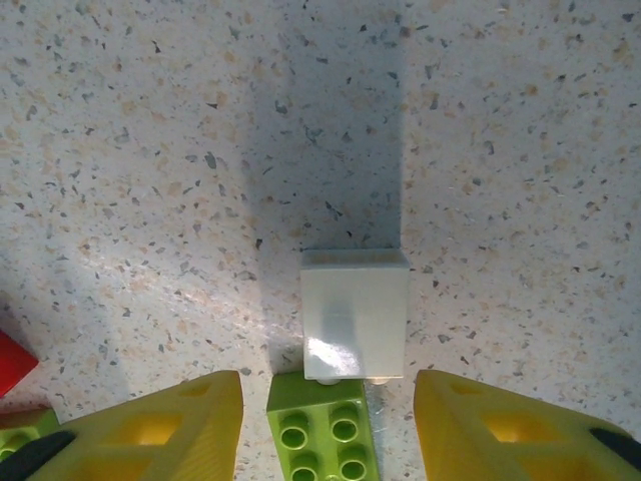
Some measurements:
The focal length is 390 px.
Query: how far the green brick at (323, 439) from the tipped white brick at (357, 326)
a) 39 mm
b) 65 mm
Result: a) 39 mm
Query: What's the depth of the tipped white brick at (357, 326) in this frame?
a) 206 mm
b) 118 mm
c) 68 mm
Result: b) 118 mm
Query: Determine the physical width of the tipped white brick at (357, 326).
a) 20 mm
b) 31 mm
Result: b) 31 mm
Query: Please report the distance between the lens and the green brick at (323, 439).
a) 29 mm
b) 14 mm
c) 60 mm
d) 124 mm
Result: d) 124 mm
